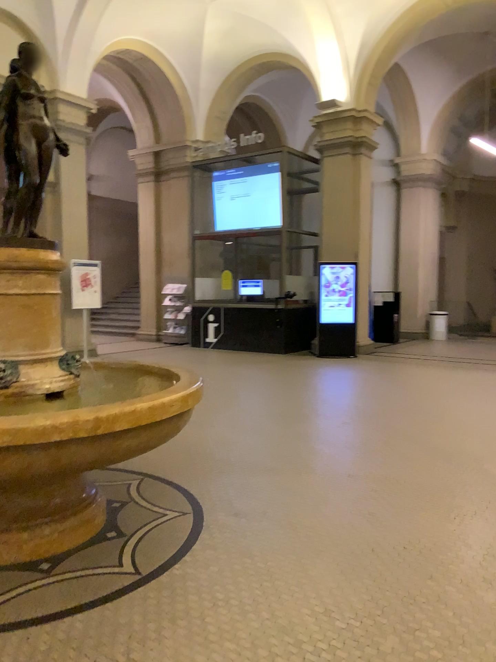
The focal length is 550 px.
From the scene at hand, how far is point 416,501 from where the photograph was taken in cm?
327

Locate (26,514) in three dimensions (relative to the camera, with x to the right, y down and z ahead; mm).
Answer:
(-1079, 931, 2674)

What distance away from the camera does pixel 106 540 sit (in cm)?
279

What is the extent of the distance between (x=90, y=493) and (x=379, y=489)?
5.83ft

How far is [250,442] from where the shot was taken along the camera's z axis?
4504 mm

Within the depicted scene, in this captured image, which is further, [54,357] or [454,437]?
[454,437]

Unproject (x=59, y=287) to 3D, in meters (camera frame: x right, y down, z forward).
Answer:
(-1.00, -0.19, 2.91)

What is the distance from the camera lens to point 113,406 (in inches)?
91.6

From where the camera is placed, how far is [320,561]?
2580 millimetres

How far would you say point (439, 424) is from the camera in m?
4.96

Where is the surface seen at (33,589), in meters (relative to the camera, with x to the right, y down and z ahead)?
(-0.91, 1.14, 2.35)

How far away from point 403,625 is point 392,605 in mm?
128

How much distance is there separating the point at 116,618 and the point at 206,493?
132 cm

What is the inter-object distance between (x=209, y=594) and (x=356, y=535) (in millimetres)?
910

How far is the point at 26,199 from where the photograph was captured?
289cm

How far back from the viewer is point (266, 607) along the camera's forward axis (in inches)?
87.1

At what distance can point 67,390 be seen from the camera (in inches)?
108

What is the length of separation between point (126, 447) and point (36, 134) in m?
1.67

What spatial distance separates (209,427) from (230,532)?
2079mm
